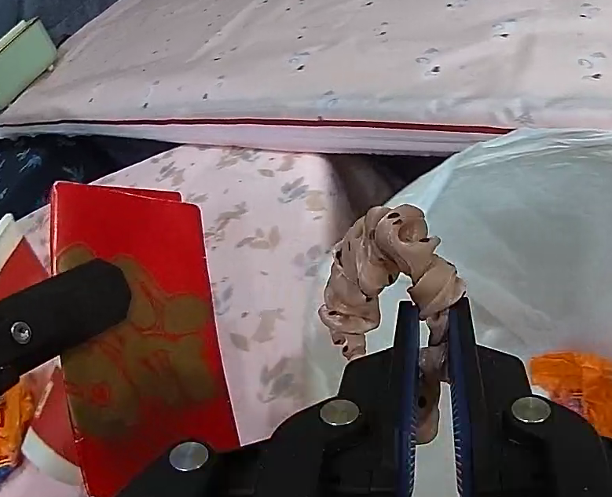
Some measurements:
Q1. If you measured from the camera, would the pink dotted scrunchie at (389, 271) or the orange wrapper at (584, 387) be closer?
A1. the pink dotted scrunchie

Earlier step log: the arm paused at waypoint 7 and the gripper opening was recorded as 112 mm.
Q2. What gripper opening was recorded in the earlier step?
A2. 112 mm

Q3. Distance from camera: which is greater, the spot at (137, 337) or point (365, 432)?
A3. the spot at (137, 337)

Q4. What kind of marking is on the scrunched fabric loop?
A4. Small dark spots

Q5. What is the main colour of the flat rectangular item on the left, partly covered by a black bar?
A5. It is mainly red.

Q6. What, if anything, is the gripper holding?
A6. The gripper is holding a scrunchie.

